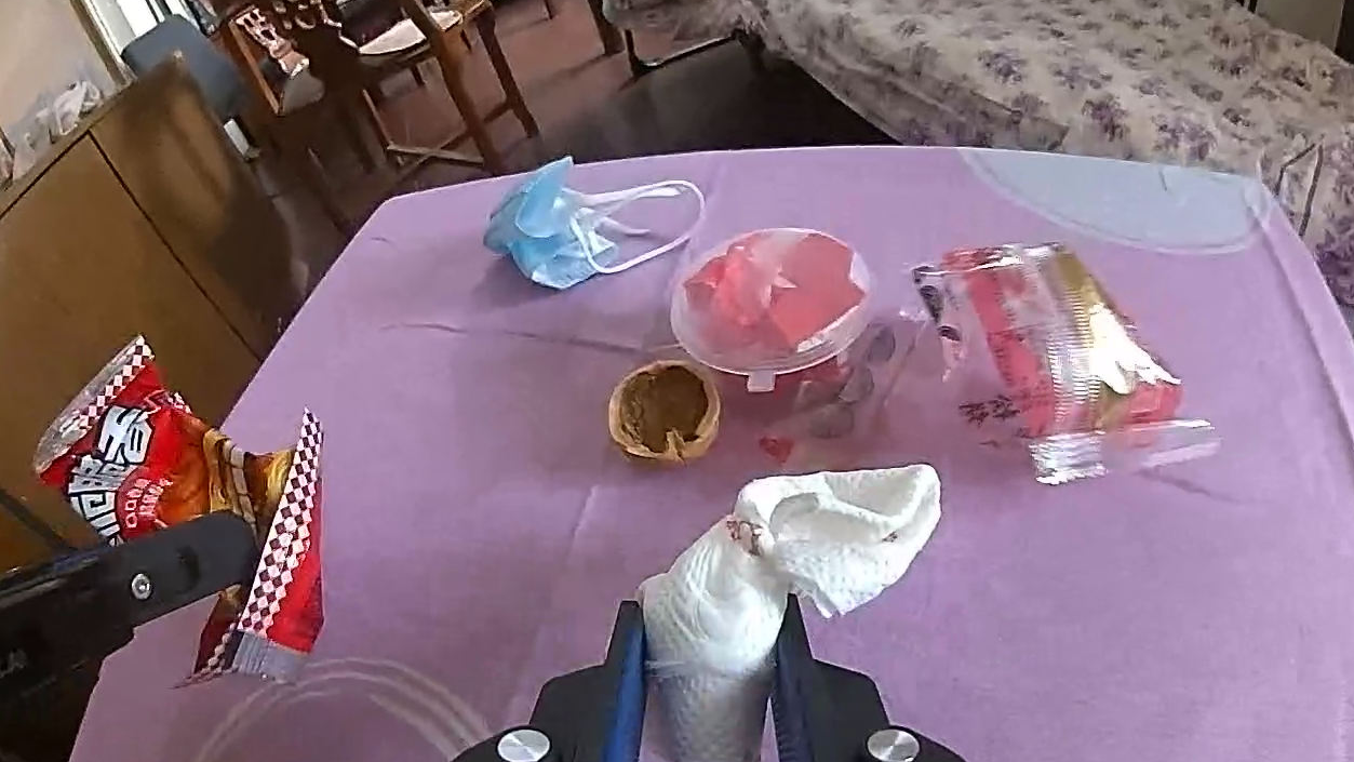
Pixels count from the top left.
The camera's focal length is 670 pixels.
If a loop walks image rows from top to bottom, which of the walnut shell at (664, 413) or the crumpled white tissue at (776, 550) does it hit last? the crumpled white tissue
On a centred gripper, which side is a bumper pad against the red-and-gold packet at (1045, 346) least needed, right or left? left
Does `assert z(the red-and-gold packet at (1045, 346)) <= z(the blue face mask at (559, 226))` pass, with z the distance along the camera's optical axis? yes
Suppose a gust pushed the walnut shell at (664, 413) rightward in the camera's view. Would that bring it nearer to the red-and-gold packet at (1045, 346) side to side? yes
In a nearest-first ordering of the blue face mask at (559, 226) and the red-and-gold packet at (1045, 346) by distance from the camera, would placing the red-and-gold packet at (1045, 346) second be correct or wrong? wrong
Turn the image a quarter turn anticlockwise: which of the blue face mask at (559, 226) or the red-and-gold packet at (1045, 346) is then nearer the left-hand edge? the blue face mask
